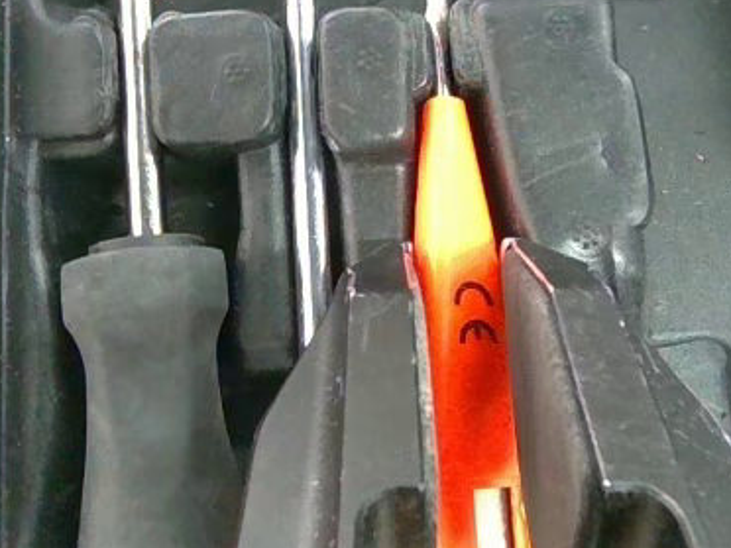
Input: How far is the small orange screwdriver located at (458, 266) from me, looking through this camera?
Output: ~0.102m
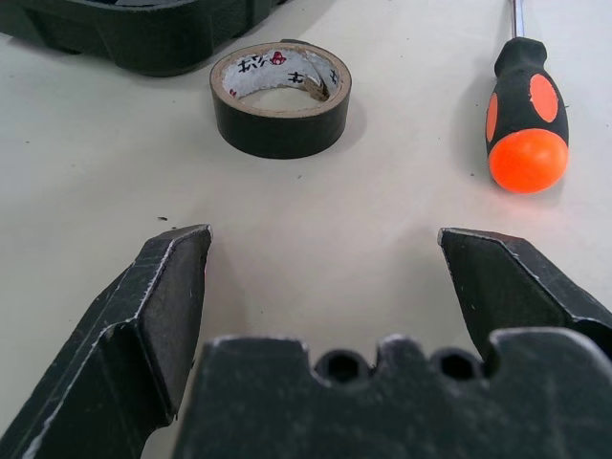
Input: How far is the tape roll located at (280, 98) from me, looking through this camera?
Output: ~0.150m
